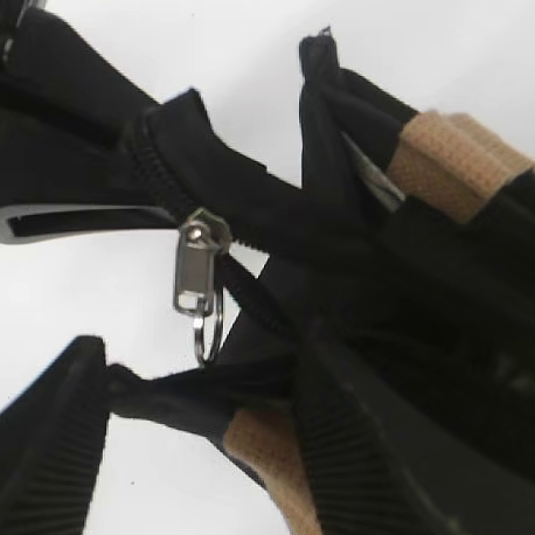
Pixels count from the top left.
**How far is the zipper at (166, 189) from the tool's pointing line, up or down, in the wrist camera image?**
up 3.3 cm

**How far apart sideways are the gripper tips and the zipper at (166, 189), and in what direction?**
left 0.7 cm

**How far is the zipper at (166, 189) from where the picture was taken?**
about 13.2 cm

